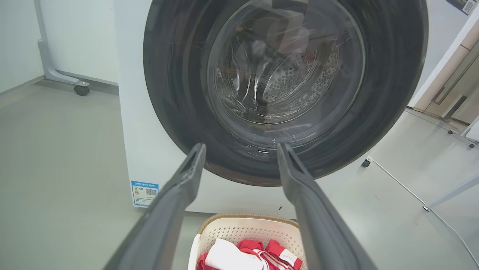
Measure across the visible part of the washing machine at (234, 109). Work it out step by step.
True size ≈ 58.0 cm
Edges: (121, 109), (403, 109)
Apparent size = 403 - 121 = 282 px
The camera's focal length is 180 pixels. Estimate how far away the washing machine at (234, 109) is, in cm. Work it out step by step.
Depth = focal length × true size / apparent size = 180 × 58.0 / 282 = 37.0 cm
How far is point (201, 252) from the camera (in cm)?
46.1
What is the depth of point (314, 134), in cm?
44.4
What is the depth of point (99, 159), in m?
0.666
